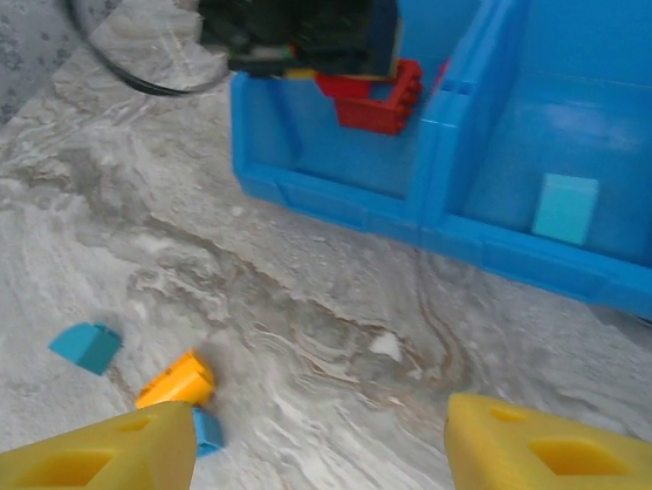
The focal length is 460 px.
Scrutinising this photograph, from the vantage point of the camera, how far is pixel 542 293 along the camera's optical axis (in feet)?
1.04

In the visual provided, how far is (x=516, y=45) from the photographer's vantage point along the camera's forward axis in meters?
0.37

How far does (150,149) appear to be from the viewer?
1.535 ft

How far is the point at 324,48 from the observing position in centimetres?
21.0

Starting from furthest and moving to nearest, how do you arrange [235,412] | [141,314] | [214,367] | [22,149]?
[22,149] > [141,314] > [214,367] > [235,412]

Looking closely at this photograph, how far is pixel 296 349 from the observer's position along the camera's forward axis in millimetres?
328

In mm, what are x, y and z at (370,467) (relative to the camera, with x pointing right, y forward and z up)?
(27, 280, -136)

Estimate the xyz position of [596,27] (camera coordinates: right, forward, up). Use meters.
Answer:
(0.215, 0.365, 0.173)

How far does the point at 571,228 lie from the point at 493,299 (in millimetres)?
69

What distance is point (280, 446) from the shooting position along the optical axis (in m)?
0.29

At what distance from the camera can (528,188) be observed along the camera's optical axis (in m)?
0.36

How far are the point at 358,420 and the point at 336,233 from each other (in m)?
0.14

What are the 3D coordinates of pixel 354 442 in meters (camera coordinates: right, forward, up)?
(0.018, 0.289, -0.125)

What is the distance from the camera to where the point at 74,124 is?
515 millimetres

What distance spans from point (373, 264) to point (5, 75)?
0.56 metres

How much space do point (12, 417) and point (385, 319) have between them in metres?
0.29

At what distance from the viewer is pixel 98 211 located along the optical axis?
0.44m

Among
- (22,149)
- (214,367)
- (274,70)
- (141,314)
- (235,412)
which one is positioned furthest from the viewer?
(22,149)

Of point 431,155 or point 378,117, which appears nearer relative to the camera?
point 431,155

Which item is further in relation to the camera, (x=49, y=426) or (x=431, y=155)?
(x=49, y=426)

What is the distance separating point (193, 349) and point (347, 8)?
25.4cm

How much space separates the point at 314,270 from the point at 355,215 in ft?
0.20

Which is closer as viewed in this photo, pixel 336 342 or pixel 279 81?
pixel 336 342
